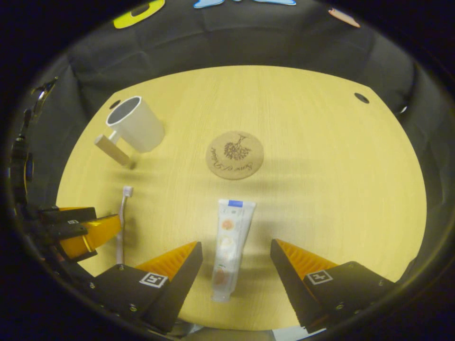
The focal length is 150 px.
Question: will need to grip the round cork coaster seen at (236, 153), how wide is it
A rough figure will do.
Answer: 4 inches

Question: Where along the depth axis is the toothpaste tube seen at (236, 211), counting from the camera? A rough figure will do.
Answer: 8 inches

